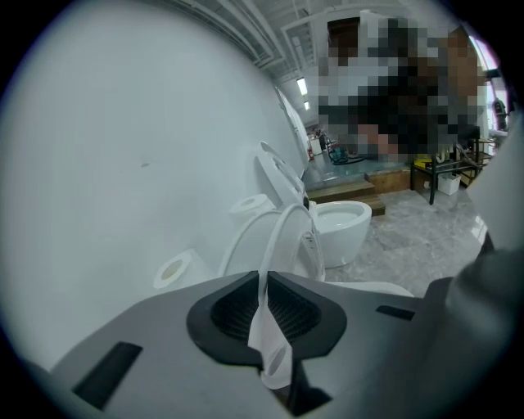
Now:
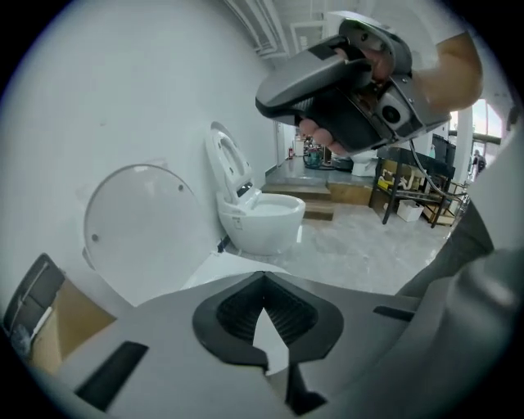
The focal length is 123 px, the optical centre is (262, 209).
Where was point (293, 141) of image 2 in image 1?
[308, 141]
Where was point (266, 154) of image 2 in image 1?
[295, 161]
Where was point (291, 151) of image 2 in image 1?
[310, 152]
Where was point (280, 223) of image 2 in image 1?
[354, 232]
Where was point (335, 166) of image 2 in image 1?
[363, 156]
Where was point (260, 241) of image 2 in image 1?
[334, 254]
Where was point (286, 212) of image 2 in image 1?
[358, 220]
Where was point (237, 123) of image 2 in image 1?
[270, 139]
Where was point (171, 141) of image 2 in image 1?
[229, 172]
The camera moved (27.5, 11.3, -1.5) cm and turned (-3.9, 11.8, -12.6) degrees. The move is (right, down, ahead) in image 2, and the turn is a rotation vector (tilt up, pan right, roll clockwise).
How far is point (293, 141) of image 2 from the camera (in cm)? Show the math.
Match in image 1: (308, 141)
Lens distortion: too large to triangulate
Estimated depth ≈ 479.1 cm
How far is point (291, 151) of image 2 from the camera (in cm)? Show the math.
Match in image 1: (310, 152)
Lens distortion: too large to triangulate
Estimated depth ≈ 430.6 cm
